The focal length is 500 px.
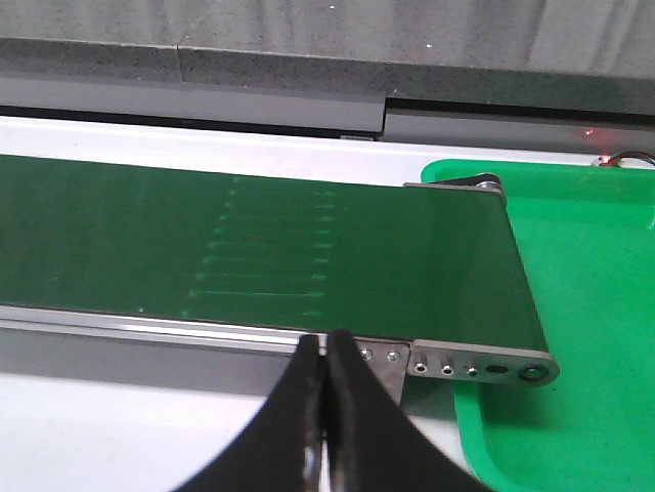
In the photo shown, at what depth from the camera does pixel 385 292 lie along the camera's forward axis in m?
0.31

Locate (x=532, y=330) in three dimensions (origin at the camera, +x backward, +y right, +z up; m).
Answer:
(-0.288, 0.119, -0.055)

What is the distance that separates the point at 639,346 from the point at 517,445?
0.432 ft

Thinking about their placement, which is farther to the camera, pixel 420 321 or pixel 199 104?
pixel 199 104

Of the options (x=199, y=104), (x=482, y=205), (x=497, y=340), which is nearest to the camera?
(x=497, y=340)

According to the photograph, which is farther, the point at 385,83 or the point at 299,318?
the point at 385,83

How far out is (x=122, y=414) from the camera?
318mm

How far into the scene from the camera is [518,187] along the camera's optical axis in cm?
49.2

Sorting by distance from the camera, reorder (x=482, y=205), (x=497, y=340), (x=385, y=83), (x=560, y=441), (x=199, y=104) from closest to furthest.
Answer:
(x=497, y=340) → (x=560, y=441) → (x=482, y=205) → (x=385, y=83) → (x=199, y=104)

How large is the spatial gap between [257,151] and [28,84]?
26.6 cm

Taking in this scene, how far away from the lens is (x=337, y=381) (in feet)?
0.29

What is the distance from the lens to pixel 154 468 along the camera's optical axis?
29.3cm

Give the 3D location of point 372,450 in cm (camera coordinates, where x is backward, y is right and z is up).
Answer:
(-6.9, 0.7, -3.0)

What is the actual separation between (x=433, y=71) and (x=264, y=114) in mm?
191

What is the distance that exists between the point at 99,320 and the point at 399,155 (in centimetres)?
36.8

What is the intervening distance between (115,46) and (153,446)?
40.6cm

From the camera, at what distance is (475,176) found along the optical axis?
408 millimetres

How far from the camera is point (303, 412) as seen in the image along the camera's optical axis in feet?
0.26

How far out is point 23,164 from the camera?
15.79 inches

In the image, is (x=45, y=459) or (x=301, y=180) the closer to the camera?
(x=45, y=459)

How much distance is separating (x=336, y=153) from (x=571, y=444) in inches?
14.15

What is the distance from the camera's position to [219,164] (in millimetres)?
536

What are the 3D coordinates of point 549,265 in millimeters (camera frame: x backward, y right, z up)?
(-427, 189, -27)
